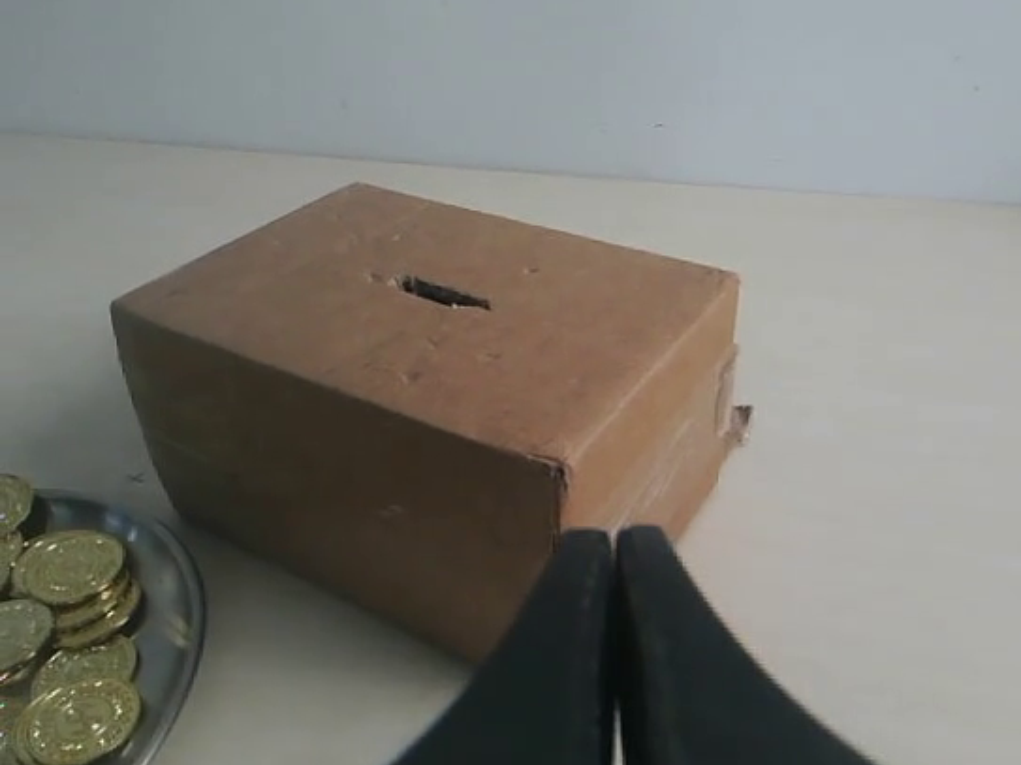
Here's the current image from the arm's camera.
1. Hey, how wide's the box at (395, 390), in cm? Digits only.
16.5
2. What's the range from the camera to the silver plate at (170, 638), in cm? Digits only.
33.3
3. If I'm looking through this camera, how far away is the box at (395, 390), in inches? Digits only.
11.3
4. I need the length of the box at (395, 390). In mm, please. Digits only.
234
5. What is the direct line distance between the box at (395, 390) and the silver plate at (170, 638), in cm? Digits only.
13.5
